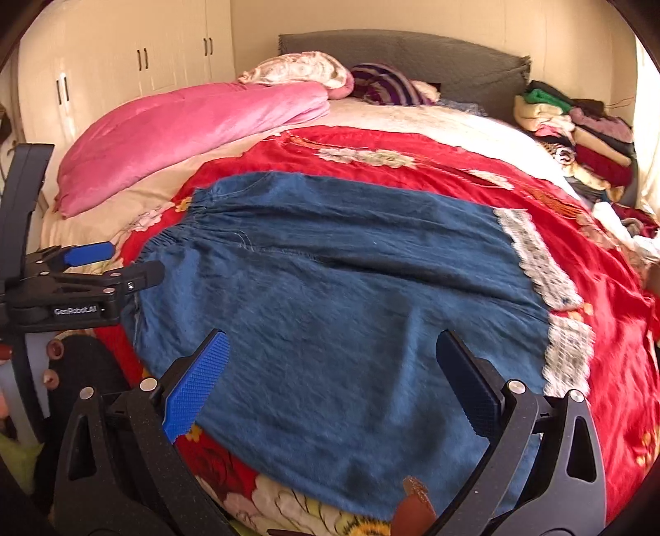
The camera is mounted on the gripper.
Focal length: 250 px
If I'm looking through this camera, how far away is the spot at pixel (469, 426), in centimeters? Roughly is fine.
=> 13 cm, roughly.
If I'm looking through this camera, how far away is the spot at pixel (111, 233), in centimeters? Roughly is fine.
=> 33 cm, roughly.
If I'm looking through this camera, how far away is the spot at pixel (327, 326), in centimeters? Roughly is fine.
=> 19 cm, roughly.
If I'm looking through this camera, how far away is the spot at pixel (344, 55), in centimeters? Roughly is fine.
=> 157 cm, roughly.
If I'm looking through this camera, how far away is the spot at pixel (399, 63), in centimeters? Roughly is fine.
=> 146 cm, roughly.
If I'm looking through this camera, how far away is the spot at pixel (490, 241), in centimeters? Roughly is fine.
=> 27 cm, roughly.
